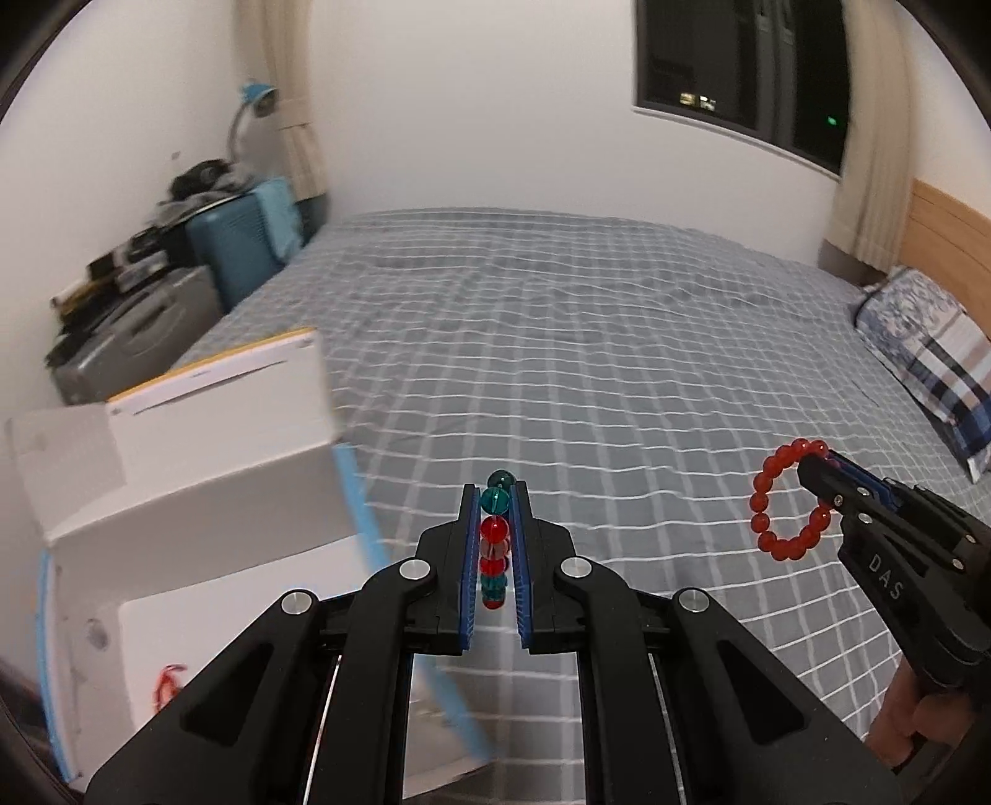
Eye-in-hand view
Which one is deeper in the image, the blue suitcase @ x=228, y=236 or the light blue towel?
The light blue towel sits farther back.
